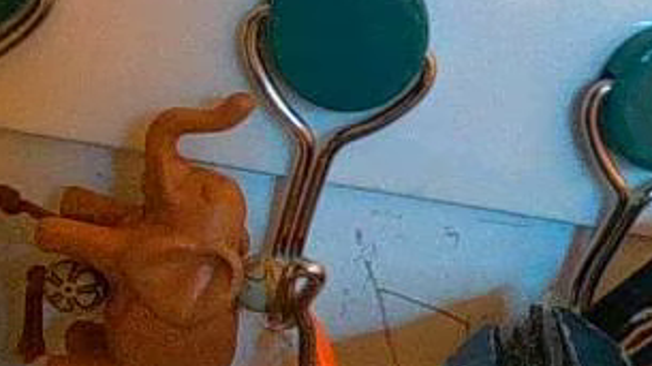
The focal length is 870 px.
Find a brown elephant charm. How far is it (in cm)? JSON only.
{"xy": [169, 253], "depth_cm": 9.7}
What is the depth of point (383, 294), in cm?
12.1
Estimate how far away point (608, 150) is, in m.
0.12
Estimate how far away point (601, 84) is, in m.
0.11
